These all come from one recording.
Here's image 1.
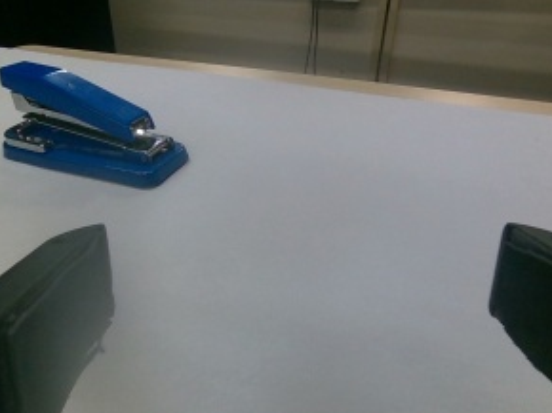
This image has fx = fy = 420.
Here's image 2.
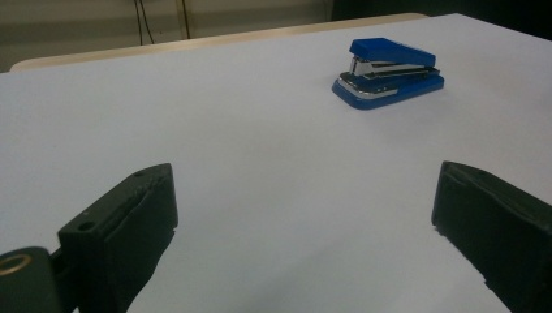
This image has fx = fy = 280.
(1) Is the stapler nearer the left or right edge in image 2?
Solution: right
